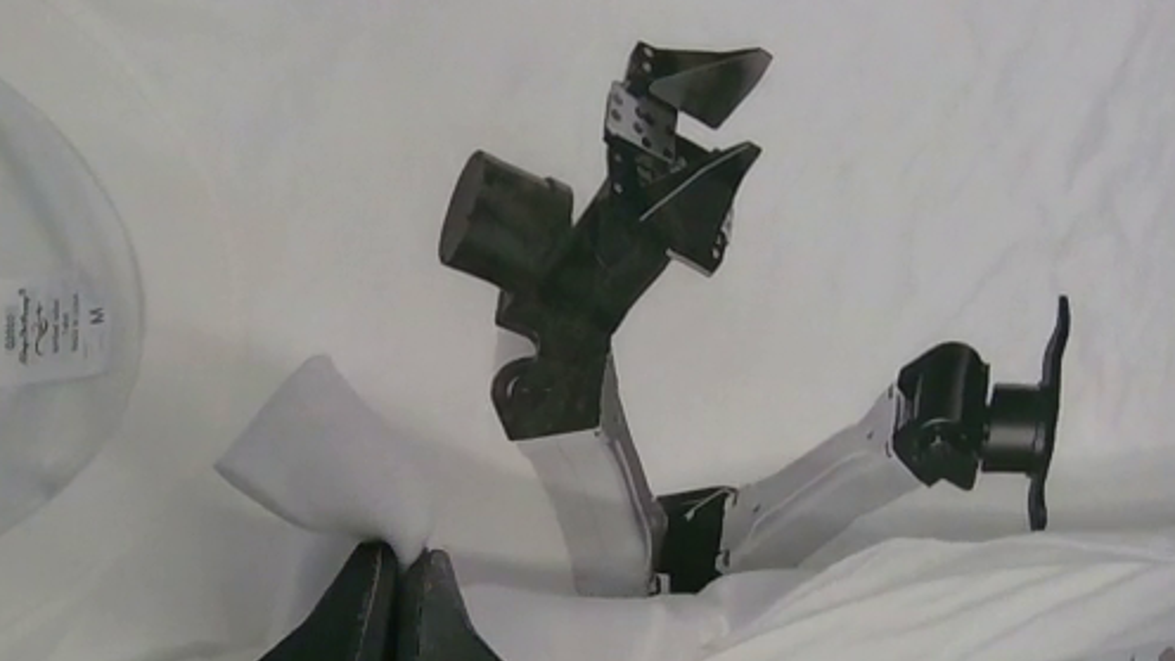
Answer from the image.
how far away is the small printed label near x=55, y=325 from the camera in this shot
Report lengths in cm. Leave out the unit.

23.9

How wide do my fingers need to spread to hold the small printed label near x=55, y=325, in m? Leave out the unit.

0.026

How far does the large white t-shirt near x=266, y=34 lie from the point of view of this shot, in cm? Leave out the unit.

25.0

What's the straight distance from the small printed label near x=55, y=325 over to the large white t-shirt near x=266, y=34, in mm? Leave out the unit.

97

